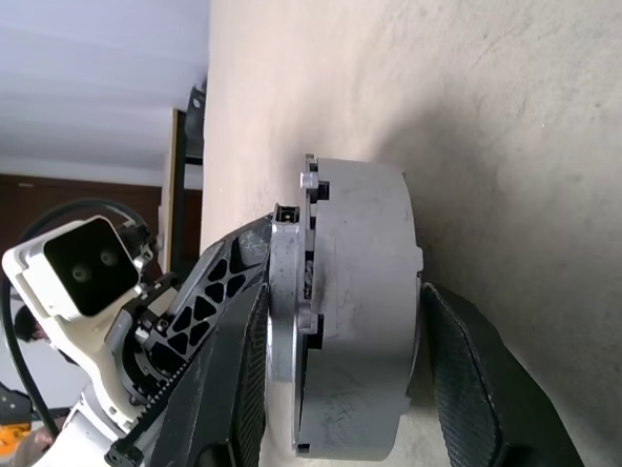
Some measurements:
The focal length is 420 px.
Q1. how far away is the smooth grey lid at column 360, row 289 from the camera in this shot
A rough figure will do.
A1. 3 inches

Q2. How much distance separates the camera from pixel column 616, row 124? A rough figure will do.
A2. 3 inches

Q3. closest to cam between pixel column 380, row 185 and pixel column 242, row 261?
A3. pixel column 380, row 185

